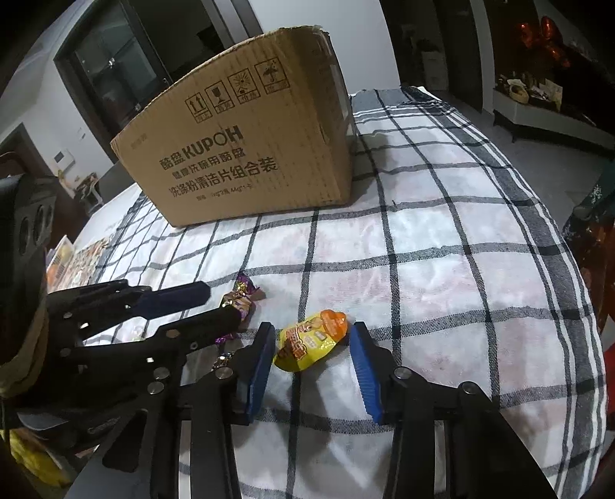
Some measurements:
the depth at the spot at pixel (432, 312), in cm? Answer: 12.6cm
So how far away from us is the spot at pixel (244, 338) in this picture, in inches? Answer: 6.1in
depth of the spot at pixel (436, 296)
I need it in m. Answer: 0.131m
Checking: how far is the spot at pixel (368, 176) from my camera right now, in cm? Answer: 21.8cm
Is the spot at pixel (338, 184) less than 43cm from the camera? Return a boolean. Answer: true
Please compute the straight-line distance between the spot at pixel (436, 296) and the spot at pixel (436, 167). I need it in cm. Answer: 14.3cm
